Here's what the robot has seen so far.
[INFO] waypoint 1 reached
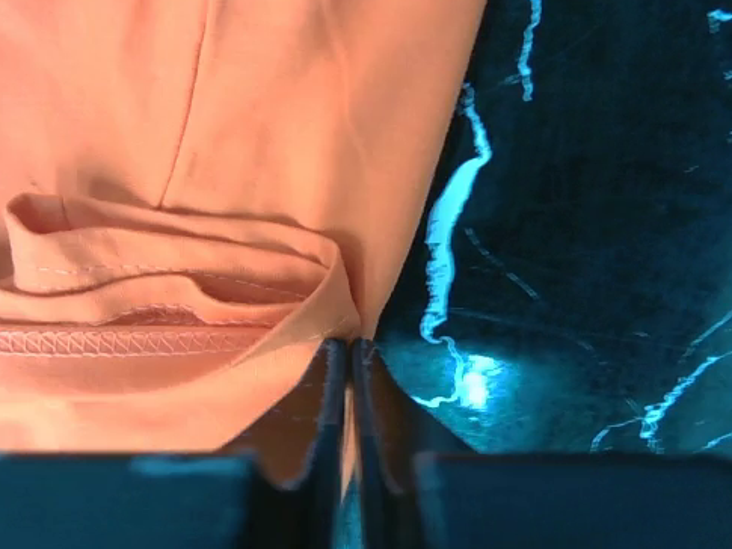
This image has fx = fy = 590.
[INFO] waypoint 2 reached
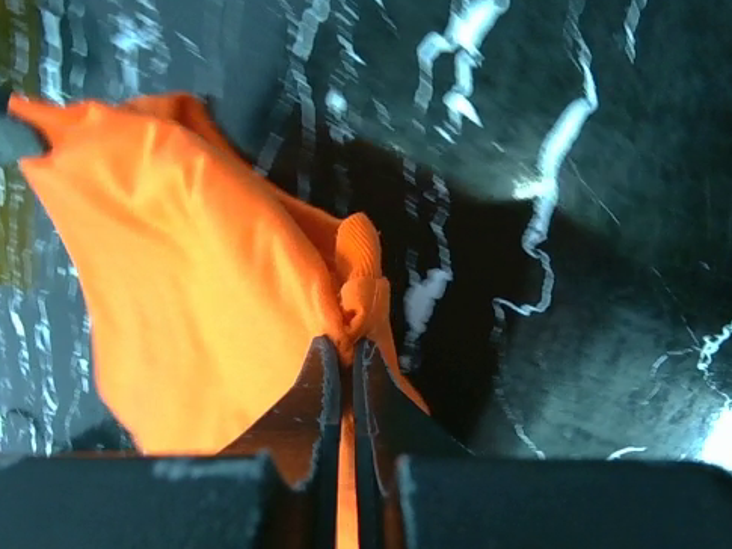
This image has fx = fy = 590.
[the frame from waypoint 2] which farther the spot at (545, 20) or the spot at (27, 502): spot at (545, 20)
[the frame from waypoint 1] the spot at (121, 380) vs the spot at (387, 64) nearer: spot at (387, 64)
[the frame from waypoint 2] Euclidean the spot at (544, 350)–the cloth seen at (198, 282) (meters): 0.139
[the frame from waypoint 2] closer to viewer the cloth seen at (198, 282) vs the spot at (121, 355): cloth seen at (198, 282)
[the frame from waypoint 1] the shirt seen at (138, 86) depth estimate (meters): 0.136
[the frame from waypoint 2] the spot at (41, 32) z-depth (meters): 0.393
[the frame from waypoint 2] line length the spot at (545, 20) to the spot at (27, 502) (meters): 0.184
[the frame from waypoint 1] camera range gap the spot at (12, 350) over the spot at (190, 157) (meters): 0.025
